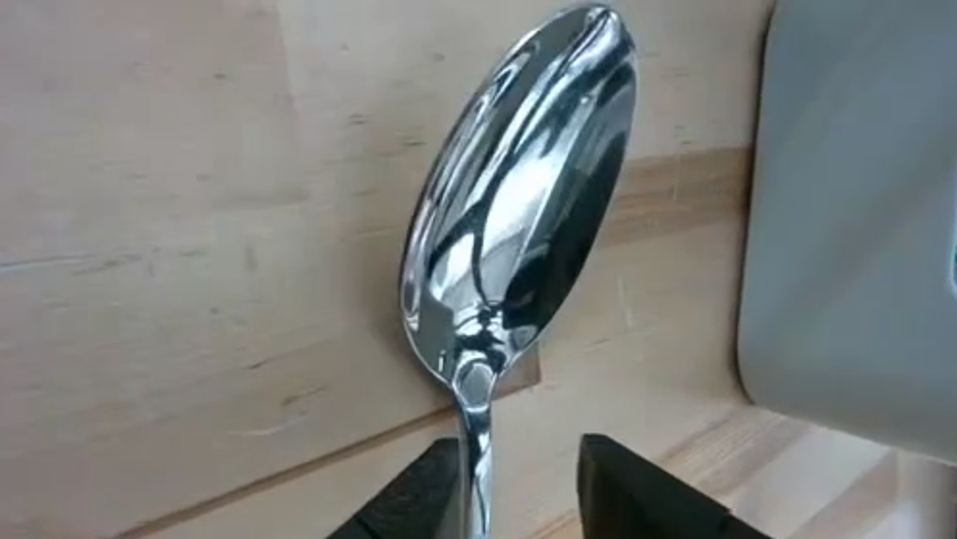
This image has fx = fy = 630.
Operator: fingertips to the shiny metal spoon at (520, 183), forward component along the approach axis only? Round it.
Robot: Something like 1 cm.
